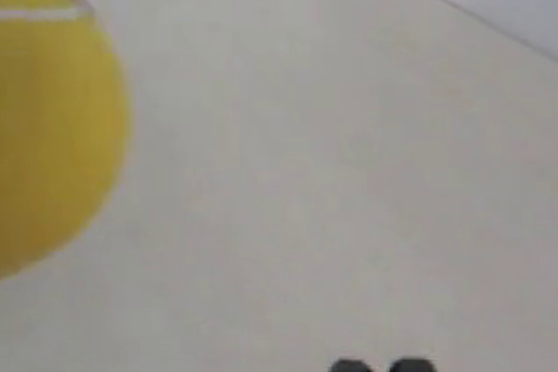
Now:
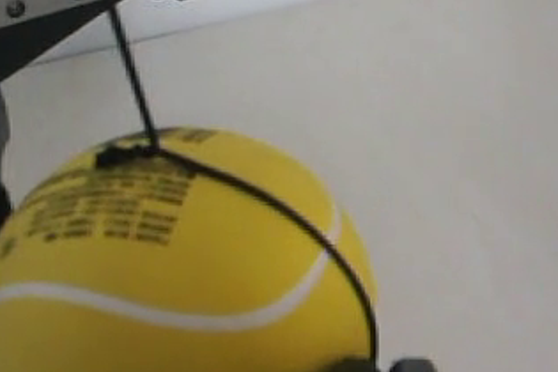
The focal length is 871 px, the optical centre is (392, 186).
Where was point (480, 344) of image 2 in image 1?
[293, 267]
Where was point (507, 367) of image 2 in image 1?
[315, 284]
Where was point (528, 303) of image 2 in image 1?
[337, 232]
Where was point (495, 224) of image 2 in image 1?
[311, 168]
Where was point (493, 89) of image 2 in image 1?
[316, 52]
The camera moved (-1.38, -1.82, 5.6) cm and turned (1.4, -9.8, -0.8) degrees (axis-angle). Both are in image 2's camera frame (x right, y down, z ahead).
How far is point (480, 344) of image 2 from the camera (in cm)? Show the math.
In image 1: (293, 267)
Lens distortion: small
With the camera's turn undone = (293, 267) rotated by (-1.4, 9.8, 0.8) degrees = (441, 288)
Disparity in y = 288 - 344 = -56 px
Pixels from centre = 288 - 186 = 102 px
Depth = (focal length * move down - pixels from centre * move ahead) / disparity = (871 * (-1.82) - 102 * 5.6) / (-56) = (-1585.22 - 571.2) / (-56) = -2156.42 / (-56) = 38.5 cm
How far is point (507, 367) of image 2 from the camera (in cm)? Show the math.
In image 1: (315, 284)
Lens distortion: small
With the camera's turn undone = (315, 284) rotated by (-1.4, 9.8, 0.8) degrees = (463, 306)
Disparity in y = 306 - 367 = -61 px
Pixels from centre = 306 - 186 = 120 px
Depth = (focal length * move down - pixels from centre * move ahead) / disparity = (871 * (-1.82) - 120 * 5.6) / (-61) = (-1585.22 - 672) / (-61) = -2257.22 / (-61) = 37.0 cm
